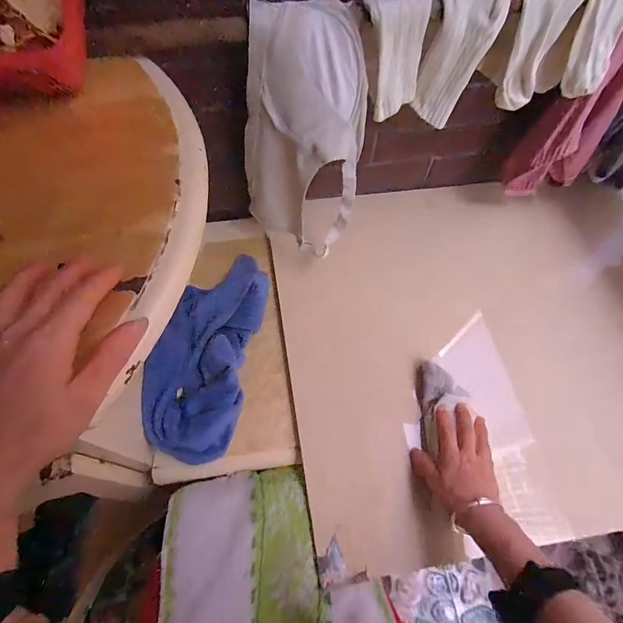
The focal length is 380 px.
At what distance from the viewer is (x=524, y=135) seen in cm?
60.2

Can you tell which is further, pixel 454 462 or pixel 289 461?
pixel 289 461

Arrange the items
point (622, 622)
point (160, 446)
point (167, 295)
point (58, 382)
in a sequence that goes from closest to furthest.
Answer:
point (58, 382) → point (167, 295) → point (160, 446) → point (622, 622)

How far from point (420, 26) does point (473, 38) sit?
62 millimetres

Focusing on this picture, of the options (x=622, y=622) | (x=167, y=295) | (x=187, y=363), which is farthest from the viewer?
(x=622, y=622)

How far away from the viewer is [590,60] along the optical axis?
0.47m

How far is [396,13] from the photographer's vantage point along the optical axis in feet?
1.34

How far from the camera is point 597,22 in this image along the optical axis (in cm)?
44.7

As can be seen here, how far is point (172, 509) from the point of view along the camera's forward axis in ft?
1.48

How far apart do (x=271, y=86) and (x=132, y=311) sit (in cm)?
33.0

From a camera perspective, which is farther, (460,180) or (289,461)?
(460,180)

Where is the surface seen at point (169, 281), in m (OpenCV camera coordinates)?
(-0.108, -0.023, 0.281)

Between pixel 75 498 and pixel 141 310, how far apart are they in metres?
0.15

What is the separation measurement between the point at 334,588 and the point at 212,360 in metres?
0.31

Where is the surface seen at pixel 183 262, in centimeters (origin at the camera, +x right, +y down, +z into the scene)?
(-10.1, -3.8, 29.0)

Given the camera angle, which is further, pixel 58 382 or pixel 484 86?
pixel 484 86

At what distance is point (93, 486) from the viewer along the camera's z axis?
39.6cm

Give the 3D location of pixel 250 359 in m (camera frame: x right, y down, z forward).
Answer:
(-0.091, 0.070, 0.557)

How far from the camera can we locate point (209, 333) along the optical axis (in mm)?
548

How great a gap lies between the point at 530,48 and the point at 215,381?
0.58 metres

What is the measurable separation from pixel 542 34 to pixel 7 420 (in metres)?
0.63

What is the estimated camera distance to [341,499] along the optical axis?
0.65 metres

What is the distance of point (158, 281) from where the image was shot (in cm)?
27.6
